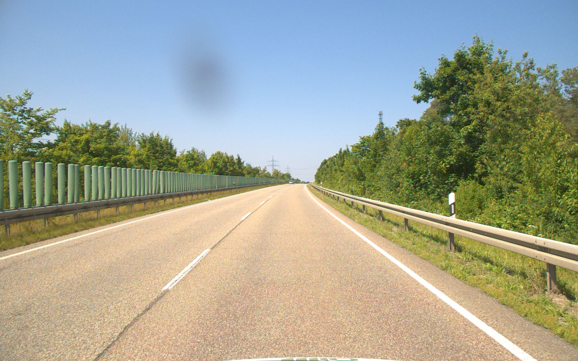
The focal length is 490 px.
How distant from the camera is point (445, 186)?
930 inches

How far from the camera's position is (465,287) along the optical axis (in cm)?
700

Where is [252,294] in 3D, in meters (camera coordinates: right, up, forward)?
(-0.55, -1.47, 6.41)

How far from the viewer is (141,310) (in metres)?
5.62

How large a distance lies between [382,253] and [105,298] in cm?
581

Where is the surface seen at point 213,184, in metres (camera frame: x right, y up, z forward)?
(-7.43, -0.59, 45.04)

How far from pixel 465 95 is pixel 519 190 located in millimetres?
7716

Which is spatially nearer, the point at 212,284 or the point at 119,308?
the point at 119,308

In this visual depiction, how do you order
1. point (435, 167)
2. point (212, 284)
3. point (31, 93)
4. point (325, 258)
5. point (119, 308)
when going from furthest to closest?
1. point (31, 93)
2. point (435, 167)
3. point (325, 258)
4. point (212, 284)
5. point (119, 308)

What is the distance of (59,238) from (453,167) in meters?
18.5

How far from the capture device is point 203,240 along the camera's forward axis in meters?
12.2

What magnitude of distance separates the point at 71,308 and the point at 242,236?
24.3 feet

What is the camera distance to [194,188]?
120 ft

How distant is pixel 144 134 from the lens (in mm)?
49407

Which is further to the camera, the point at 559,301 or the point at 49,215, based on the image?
the point at 49,215

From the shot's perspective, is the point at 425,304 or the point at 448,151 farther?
the point at 448,151

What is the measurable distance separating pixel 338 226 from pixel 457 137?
10.8m

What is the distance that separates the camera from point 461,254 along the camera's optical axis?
382 inches

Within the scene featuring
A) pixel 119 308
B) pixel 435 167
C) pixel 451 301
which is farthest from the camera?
pixel 435 167

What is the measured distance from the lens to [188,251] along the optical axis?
10.2 meters

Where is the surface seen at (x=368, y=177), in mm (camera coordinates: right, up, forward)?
(6787, -32, 43989)

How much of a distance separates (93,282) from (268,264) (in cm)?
292

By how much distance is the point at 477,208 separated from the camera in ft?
56.4
